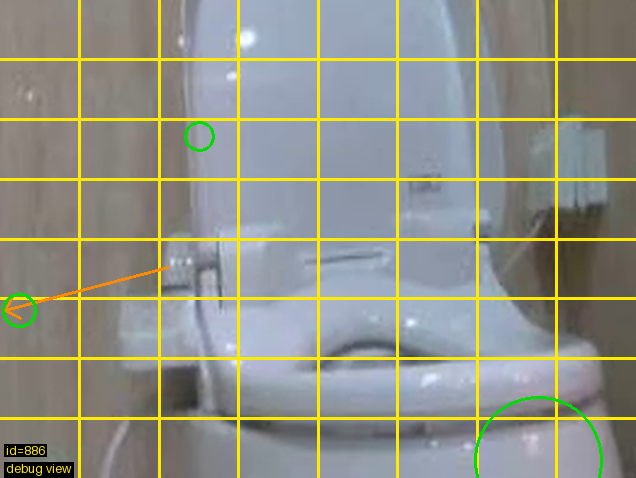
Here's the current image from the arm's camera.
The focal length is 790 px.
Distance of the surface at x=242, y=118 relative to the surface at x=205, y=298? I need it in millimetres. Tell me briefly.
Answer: About 178 mm, straight-line.
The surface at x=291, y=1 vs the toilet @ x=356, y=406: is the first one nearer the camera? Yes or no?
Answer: No.
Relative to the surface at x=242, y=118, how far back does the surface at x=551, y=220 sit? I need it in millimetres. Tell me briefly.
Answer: About 400 mm.
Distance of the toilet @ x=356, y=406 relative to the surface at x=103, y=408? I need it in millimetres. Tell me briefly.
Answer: That's roughly 663 mm.
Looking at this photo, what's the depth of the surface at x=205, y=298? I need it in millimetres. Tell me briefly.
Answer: Its depth is about 922 mm.
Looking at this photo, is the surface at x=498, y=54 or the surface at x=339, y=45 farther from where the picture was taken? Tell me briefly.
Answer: The surface at x=498, y=54 is more distant.
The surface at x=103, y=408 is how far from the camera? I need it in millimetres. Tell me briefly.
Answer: Around 1174 mm.
